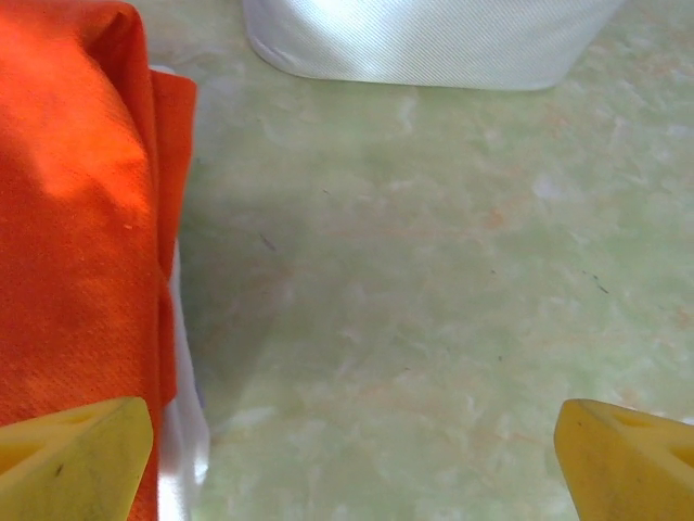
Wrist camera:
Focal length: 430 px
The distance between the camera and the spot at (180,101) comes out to 0.163 m.
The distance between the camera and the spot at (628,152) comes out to 0.281 m.
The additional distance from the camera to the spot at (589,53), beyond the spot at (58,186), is 0.165 m.
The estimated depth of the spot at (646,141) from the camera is 0.286 m.
